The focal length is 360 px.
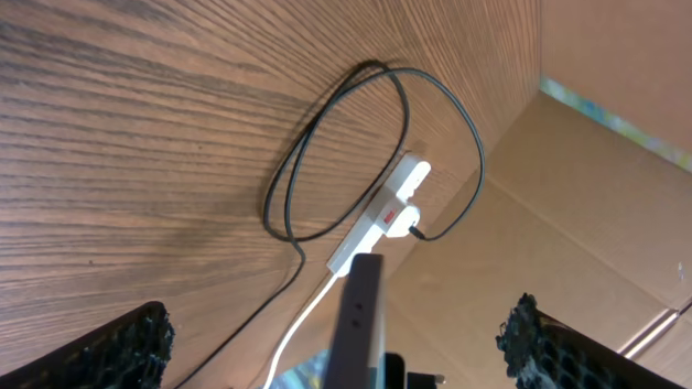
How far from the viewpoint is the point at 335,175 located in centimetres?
38.1

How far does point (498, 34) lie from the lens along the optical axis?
0.446m

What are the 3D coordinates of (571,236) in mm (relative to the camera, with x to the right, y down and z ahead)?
(449, 84, 710)

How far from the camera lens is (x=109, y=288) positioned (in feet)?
0.834

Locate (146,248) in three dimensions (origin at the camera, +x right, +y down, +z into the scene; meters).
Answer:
(-0.144, 0.039, 0.255)

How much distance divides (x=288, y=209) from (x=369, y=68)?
14.4cm

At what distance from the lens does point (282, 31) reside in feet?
0.722

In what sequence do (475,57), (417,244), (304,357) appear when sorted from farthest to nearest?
(417,244) > (304,357) > (475,57)

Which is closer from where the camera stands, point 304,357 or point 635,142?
point 635,142

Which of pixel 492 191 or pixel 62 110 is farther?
pixel 492 191

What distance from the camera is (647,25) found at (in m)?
0.390

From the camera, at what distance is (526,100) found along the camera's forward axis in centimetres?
73.9

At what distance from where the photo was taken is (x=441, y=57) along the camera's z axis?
0.379m

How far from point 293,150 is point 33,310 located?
20.2 centimetres

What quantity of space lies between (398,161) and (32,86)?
382 millimetres

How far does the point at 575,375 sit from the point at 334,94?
253 mm

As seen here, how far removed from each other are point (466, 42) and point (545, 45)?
0.276m

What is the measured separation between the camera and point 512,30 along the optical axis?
46.6 cm

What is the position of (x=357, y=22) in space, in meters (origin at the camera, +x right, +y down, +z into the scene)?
(0.008, -0.125, 0.260)

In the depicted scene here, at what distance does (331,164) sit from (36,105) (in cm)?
23.9

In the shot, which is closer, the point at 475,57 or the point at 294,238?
the point at 294,238

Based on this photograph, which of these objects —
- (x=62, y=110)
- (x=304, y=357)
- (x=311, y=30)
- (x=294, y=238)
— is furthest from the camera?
(x=304, y=357)

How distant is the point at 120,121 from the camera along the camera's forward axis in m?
0.185
